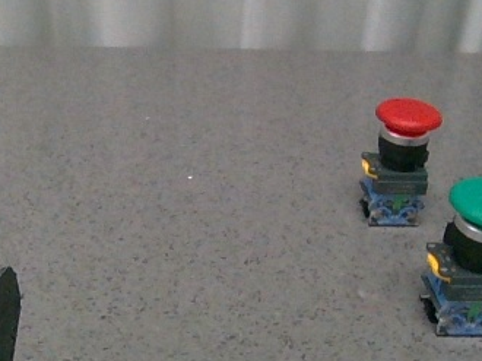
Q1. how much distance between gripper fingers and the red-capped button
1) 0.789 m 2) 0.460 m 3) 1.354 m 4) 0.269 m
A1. 4) 0.269 m

